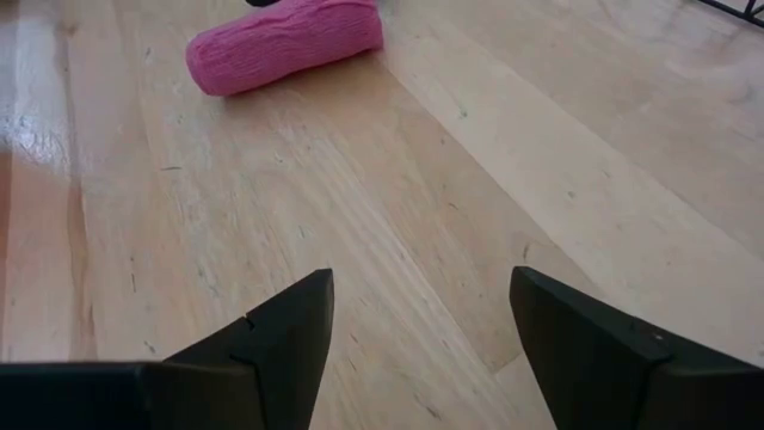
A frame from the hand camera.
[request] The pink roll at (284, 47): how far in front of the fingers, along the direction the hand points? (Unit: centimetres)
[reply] 12.3 centimetres forward.
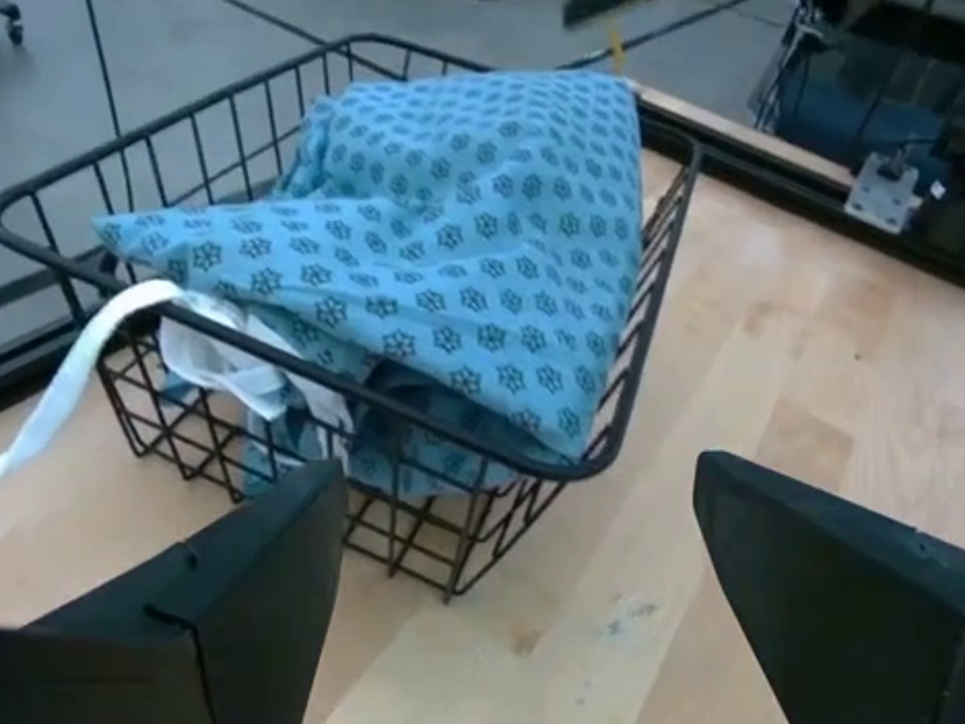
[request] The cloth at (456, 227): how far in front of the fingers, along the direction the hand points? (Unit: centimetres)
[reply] 15.8 centimetres forward.
